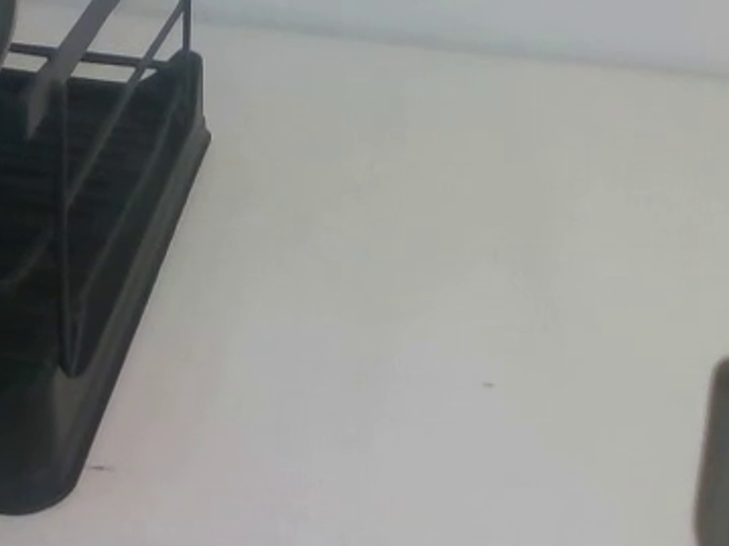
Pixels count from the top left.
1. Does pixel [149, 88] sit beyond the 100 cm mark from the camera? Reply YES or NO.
NO
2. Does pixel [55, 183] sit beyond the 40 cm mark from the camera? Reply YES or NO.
NO
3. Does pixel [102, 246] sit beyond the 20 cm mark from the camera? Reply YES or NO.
YES
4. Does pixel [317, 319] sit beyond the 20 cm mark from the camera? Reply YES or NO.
YES
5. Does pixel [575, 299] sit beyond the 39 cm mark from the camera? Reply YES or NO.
YES
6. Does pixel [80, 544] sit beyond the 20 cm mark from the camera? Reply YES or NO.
YES
